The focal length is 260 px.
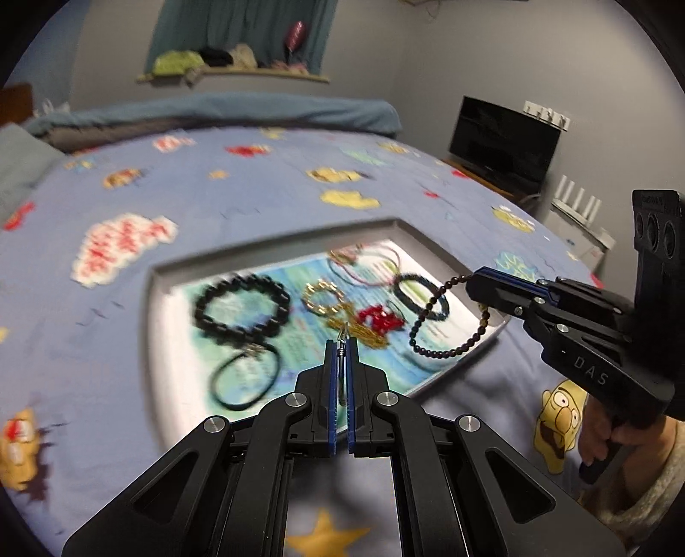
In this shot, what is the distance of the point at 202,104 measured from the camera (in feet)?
2.457

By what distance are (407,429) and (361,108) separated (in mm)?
1309

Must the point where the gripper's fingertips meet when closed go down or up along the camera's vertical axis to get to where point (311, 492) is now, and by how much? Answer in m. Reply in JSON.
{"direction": "down", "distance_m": 0.086}

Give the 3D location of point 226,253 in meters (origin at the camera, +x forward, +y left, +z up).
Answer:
(0.235, 0.112, 0.029)

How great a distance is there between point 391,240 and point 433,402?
0.219 meters

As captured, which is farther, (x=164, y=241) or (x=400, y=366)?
(x=164, y=241)

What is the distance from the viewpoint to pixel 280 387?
172 mm

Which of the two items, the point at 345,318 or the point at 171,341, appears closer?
the point at 171,341

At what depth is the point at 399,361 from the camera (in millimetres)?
204

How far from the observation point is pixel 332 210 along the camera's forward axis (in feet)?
1.288

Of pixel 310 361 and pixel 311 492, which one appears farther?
pixel 310 361

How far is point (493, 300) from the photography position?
141 millimetres

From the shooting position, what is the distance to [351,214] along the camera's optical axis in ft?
1.286

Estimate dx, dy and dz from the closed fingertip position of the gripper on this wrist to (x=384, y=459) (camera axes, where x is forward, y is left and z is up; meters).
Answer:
(0.009, -0.027, -0.078)

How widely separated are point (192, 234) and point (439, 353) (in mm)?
308

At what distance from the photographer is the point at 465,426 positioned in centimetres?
6.0

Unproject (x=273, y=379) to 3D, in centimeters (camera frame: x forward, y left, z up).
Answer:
(17.5, 4.9, -6.9)

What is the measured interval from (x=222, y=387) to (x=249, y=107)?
1092mm

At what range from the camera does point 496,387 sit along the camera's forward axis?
0.189 meters

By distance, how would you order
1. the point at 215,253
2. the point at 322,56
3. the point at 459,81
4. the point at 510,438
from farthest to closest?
1. the point at 322,56
2. the point at 459,81
3. the point at 215,253
4. the point at 510,438

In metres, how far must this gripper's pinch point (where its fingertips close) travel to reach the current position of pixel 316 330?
0.088

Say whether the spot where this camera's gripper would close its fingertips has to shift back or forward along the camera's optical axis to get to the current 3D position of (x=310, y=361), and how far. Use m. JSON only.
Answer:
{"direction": "forward", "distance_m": 0.062}

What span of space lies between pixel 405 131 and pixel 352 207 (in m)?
2.111

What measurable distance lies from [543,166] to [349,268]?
1.435m

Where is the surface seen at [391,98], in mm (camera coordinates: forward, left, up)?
(2073, -479, 1793)

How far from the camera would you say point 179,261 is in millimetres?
211

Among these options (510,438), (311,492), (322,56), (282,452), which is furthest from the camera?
(322,56)
